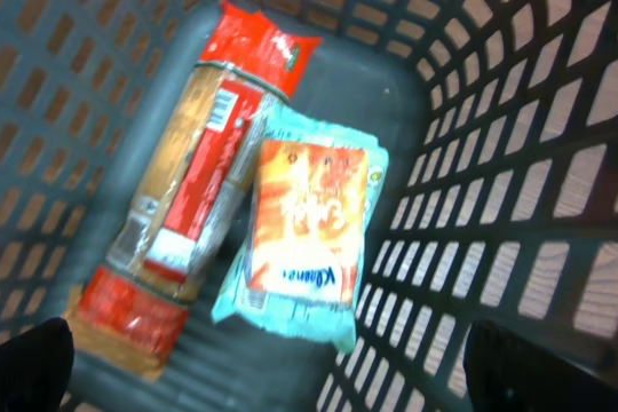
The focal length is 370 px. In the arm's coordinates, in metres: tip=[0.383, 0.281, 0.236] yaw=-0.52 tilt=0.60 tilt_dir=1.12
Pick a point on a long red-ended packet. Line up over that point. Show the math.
Long red-ended packet: at (185, 196)
Where the gripper would land: (269, 302)
Error right in the image: about -0.065 m
Error up in the image: about 0.067 m
Image right, in the arm's axes = (cos(yaw), sin(yaw)) = (cos(-0.52), sin(-0.52)) = (0.868, -0.497)
Image up, in the arm's axes = (-sin(yaw), cos(yaw)) = (0.497, 0.868)
Move = error right * image right + error up * image up = -0.065 * (0.868, -0.497) + 0.067 * (0.497, 0.868) = (-0.023, 0.090) m
Goal = tip + move = (0.383, 0.281) + (-0.023, 0.090) = (0.360, 0.371) m
Distance to move = sqrt((-0.023)^2 + 0.090^2) = 0.093 m
Lined up to begin with (within 0.02 m)? 0.093 >= 0.02, so no
